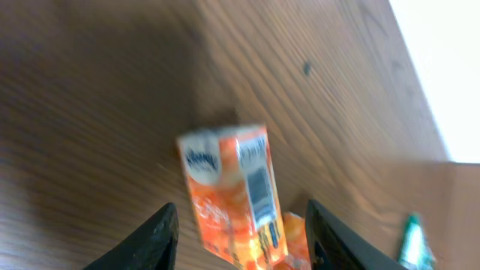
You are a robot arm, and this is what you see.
dist the orange Kleenex packet at (x=223, y=153) to the barcode at (x=260, y=191)? -> Approx. 2.7 cm
How long would the barcode at (x=260, y=191) be if I held it up to a ruler? -> Approx. 2.8 cm
I want to know how far the orange Kleenex packet at (x=223, y=153) is from the camera. -> Approx. 11.4 cm
How far off is the barcode at (x=260, y=191) from whoever took this picture? -> Approx. 11.9 cm
